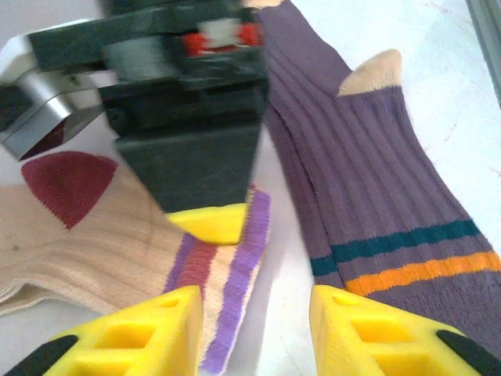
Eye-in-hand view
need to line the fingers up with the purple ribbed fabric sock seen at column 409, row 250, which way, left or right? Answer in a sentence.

For alignment with the purple ribbed fabric sock seen at column 409, row 250, the direction of travel is right.

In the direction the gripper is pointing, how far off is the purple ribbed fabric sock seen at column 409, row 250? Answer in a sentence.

To be level with the purple ribbed fabric sock seen at column 409, row 250, the gripper must still advance 64 millimeters.

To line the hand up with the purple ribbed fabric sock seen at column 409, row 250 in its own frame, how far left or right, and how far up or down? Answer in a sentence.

Aligning the claw with the purple ribbed fabric sock seen at column 409, row 250 in the gripper frame takes 83 millimeters right and 29 millimeters down.

